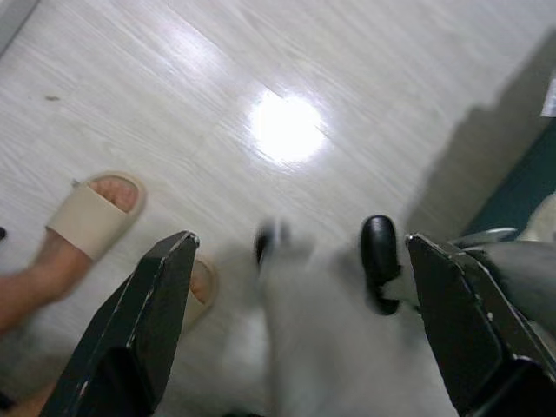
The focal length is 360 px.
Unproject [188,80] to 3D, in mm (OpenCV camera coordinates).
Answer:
(-158, -215, 599)

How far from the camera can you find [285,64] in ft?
2.02

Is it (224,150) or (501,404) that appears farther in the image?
(224,150)

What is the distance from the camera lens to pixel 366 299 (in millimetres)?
607

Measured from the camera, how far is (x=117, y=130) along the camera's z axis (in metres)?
0.58

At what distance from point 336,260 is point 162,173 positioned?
0.34m

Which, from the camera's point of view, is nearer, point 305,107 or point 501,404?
point 501,404

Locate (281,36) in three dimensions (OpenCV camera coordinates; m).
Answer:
(0.002, -0.299, 0.615)

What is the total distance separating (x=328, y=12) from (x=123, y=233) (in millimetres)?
523

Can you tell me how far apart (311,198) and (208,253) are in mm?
204

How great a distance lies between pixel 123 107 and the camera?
0.58 m

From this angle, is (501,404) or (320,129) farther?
(320,129)

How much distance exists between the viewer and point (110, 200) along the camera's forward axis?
1.896 ft

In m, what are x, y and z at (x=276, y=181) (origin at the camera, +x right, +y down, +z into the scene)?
(-0.007, -0.045, 0.623)

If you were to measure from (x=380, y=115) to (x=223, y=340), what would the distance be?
0.49 metres

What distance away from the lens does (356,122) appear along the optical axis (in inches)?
25.10

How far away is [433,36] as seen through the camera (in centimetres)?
64.5

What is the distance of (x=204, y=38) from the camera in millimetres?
601

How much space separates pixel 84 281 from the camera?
1.920 ft

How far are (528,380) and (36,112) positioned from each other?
2.276 ft

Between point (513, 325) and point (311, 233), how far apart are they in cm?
56.6
